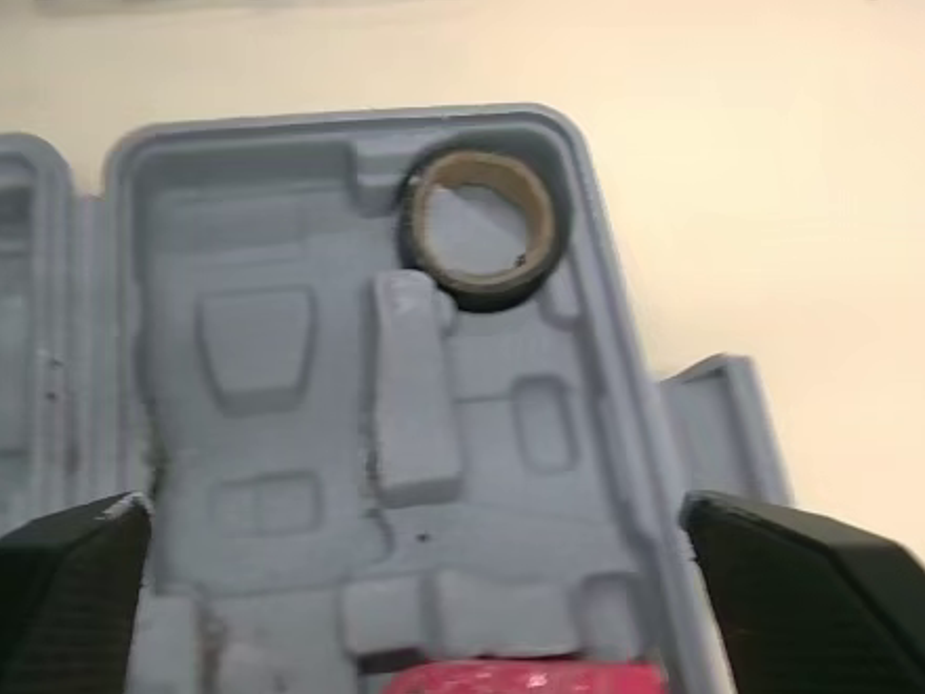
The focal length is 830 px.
How far from the camera would you say the black tape roll is? 20.7 centimeters
Can I get the width of the black tape roll? 4.3 centimeters
